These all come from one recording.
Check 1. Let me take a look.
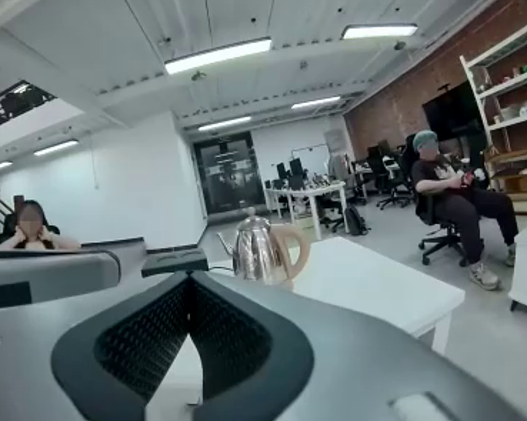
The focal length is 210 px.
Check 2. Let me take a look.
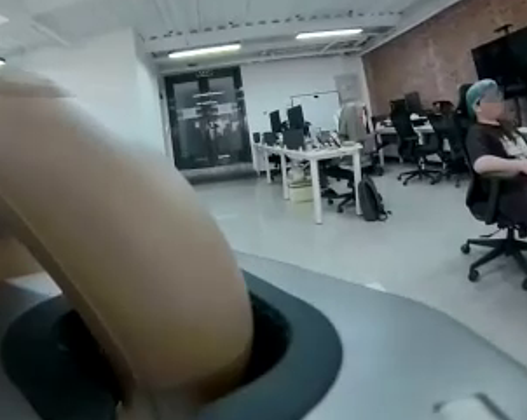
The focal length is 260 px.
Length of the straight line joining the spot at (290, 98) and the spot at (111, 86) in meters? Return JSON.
{"answer_m": 3.08}
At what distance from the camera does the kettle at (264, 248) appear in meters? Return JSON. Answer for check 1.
{"answer_m": 0.56}
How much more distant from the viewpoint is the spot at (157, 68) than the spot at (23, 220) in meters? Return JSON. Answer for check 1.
{"answer_m": 1.40}
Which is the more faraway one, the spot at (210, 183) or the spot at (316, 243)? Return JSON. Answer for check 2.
{"answer": "spot at (210, 183)"}
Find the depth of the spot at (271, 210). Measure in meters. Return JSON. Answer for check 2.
{"answer_m": 3.52}
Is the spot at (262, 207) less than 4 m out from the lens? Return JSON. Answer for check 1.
{"answer": false}
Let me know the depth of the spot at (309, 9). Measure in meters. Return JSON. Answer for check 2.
{"answer_m": 3.46}
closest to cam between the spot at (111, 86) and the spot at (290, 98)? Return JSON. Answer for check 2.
{"answer": "spot at (111, 86)"}
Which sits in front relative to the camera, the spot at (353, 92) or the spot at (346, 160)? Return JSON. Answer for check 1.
{"answer": "spot at (346, 160)"}
